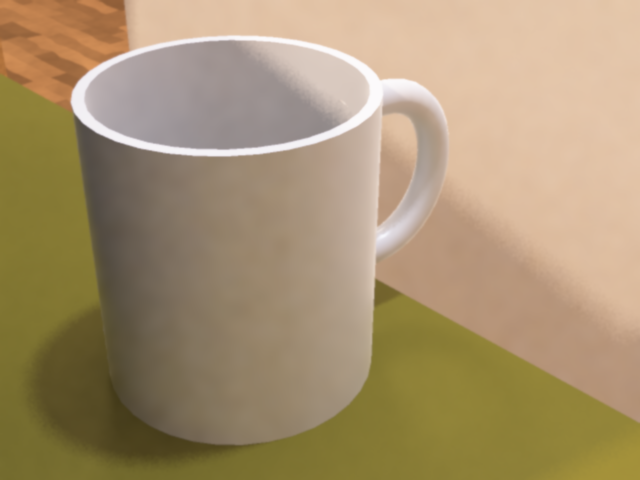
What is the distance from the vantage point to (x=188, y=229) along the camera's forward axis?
212mm

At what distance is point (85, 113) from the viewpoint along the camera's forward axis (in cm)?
22.0

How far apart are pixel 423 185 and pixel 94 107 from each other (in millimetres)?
103

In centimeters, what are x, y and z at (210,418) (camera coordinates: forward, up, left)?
(24.1, -4.6, 2.8)

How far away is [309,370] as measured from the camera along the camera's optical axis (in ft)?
0.79

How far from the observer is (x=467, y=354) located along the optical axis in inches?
10.98

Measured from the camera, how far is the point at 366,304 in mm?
252

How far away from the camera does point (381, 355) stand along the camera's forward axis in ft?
0.91

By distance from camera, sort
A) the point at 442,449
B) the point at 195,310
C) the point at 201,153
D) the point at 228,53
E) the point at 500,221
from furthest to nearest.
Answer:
1. the point at 500,221
2. the point at 228,53
3. the point at 442,449
4. the point at 195,310
5. the point at 201,153

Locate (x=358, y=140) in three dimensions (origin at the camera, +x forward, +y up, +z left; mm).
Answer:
(218, 23, -9)

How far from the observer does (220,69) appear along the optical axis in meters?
0.27

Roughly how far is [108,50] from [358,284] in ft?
8.60

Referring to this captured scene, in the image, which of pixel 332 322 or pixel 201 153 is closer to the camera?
pixel 201 153

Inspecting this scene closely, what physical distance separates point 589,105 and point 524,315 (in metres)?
0.15

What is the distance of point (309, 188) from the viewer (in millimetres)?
213

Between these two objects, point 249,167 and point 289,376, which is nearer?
point 249,167

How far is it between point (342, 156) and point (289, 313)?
0.04 metres
